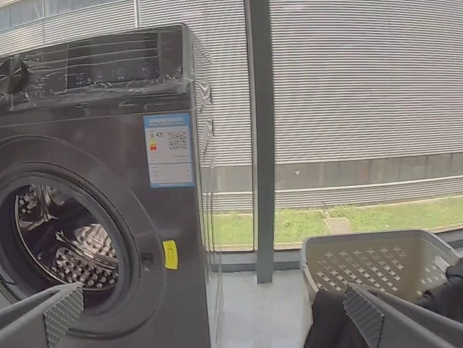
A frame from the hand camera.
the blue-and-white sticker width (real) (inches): 2.6
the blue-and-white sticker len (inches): 4.2
